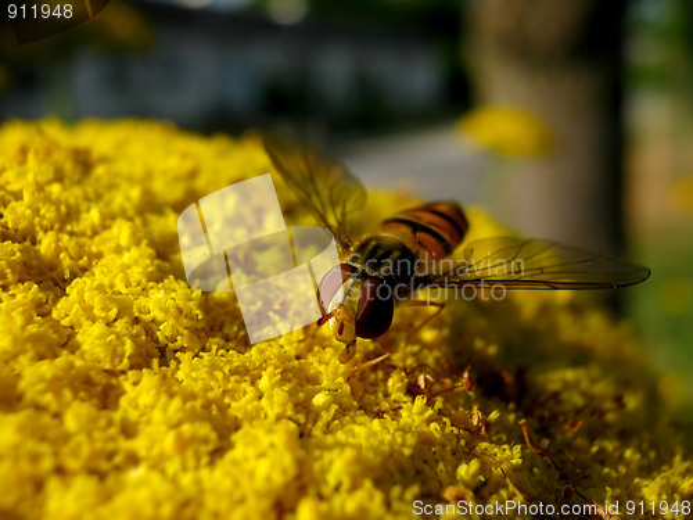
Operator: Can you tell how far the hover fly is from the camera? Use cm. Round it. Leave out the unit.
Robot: 4
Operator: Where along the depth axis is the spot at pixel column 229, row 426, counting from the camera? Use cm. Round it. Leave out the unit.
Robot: 3
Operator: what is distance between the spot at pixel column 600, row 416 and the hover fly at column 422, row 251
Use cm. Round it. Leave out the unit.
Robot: 1
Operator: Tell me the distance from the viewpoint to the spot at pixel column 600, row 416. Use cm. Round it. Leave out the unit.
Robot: 4
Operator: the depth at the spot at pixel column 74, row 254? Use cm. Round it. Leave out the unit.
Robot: 4
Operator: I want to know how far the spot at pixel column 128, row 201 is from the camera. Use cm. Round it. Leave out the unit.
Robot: 4
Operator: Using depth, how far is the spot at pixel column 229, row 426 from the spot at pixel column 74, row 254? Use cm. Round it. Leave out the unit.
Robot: 1
